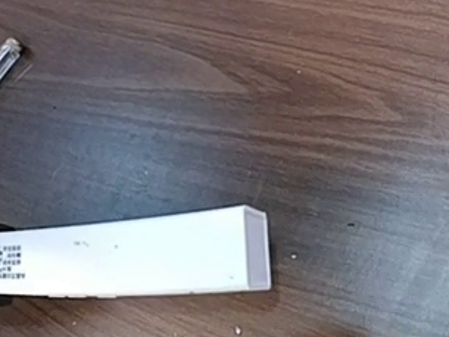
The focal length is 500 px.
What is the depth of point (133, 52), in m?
0.302
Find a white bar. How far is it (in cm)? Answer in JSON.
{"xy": [205, 250], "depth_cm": 16.3}
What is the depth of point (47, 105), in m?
0.314
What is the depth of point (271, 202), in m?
0.231
